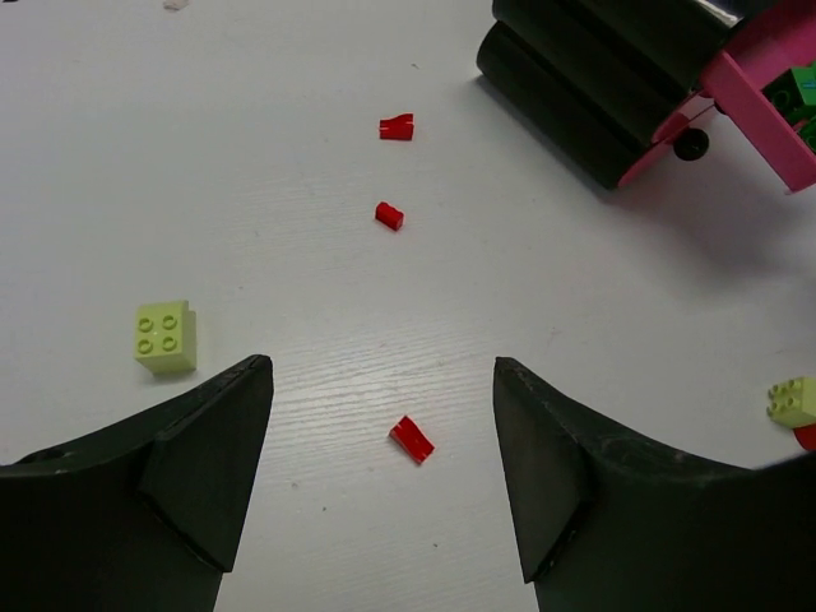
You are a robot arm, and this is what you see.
(1) In the camera image, the yellow-green brick at 165,337 is absent from which side of the small red lego at 412,439: right or left?
Solution: right
(2) A horizontal line sweeps down the photo from the top edge. Which of the yellow-green brick at 165,337 or the small red lego at 412,439 does it touch first?
Solution: the yellow-green brick
(3) If the small red lego at 412,439 started tipping sideways toward the yellow-green brick at 165,337, which side of the small red lego at 412,439, left or right as the camera sees it, would need a brace?
Solution: left
